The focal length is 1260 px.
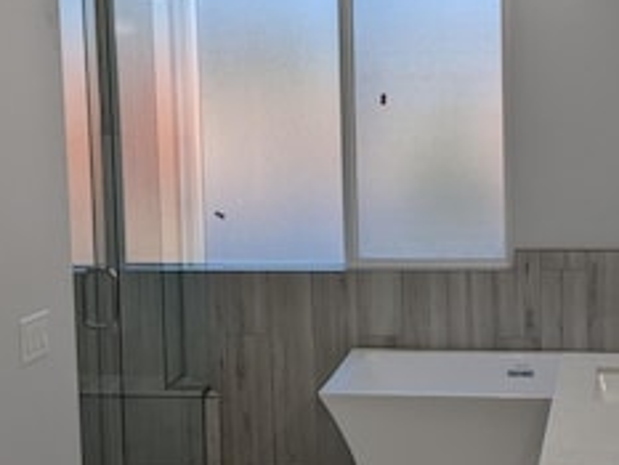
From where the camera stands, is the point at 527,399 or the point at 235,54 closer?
the point at 527,399

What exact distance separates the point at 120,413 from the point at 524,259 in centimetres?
184

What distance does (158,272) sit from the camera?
5244mm

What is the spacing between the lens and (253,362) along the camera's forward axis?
581cm

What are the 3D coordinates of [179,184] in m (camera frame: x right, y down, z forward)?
(-0.56, -0.21, 5.54)

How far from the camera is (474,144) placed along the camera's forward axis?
556 centimetres

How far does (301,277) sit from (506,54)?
135 centimetres

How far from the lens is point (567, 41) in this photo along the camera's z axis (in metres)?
5.36

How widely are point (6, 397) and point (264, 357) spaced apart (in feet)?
8.05

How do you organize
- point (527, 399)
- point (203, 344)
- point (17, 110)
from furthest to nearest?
1. point (203, 344)
2. point (527, 399)
3. point (17, 110)

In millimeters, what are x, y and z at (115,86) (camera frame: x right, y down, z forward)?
(-720, -548, 4806)

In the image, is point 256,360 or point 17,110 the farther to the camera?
point 256,360

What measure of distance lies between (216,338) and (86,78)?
1685mm

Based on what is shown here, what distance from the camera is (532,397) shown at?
4.85m

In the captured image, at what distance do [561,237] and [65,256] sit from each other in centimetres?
250

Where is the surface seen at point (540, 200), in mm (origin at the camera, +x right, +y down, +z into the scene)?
(1013, -139, 5460)

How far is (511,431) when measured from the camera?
4882mm

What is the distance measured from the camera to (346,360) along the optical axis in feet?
18.2

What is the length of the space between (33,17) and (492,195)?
2.60 meters

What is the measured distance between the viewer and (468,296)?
5565 mm

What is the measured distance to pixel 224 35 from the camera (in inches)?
227

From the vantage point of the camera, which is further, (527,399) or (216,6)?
(216,6)

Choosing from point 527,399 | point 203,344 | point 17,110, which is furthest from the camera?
point 203,344
